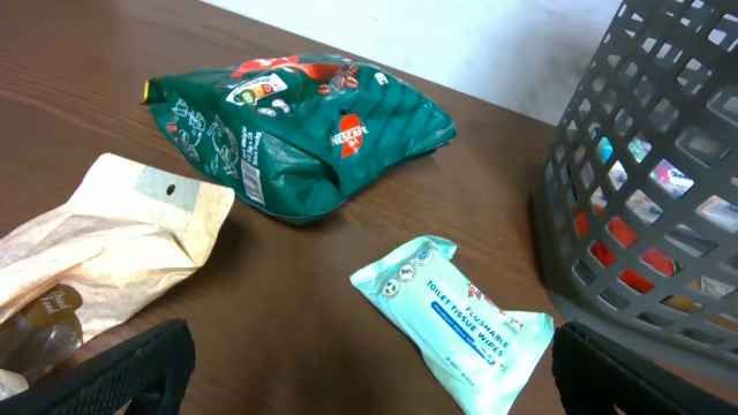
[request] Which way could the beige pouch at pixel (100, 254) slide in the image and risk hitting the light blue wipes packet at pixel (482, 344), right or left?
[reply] right
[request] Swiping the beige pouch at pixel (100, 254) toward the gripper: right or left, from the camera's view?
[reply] right
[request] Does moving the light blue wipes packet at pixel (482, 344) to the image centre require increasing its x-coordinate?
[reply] no
